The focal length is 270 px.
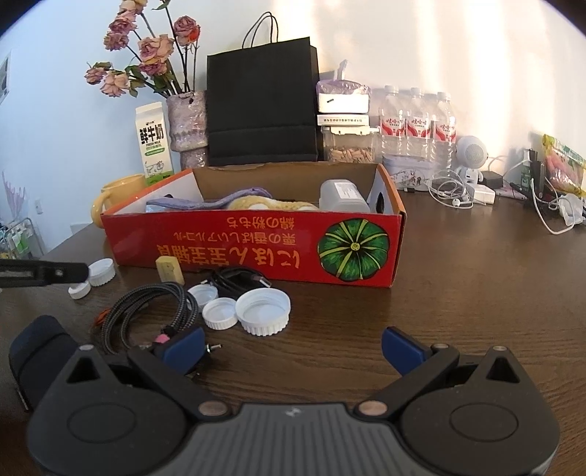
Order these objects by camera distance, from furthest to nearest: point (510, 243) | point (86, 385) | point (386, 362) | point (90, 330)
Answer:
1. point (510, 243)
2. point (90, 330)
3. point (386, 362)
4. point (86, 385)

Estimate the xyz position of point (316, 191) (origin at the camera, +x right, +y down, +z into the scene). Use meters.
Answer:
(0.036, -0.118, 0.433)

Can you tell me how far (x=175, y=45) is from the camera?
475mm

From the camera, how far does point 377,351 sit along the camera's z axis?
17.8cm

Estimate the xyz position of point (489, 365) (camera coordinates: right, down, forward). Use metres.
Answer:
(0.062, 0.032, 0.066)

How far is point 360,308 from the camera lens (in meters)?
0.218

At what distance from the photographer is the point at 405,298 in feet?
0.740

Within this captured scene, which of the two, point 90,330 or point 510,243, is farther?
point 510,243

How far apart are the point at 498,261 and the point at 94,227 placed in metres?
0.698

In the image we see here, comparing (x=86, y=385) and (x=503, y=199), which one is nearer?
(x=86, y=385)

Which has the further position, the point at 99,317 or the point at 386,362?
the point at 99,317

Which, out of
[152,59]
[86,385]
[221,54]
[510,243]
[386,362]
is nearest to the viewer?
[86,385]

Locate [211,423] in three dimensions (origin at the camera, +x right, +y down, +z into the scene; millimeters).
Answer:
(-18, 34, 49)

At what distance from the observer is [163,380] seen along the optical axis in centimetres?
6.4

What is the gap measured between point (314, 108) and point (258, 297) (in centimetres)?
44.9

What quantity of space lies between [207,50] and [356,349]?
2.591ft

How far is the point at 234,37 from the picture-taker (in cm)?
51.7

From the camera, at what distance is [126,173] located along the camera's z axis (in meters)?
0.803

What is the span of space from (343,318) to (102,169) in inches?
42.26

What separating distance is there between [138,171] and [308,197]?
0.689 m

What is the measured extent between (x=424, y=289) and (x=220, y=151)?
0.545 meters

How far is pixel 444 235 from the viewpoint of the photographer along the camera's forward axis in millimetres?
330

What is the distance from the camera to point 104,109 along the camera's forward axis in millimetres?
688
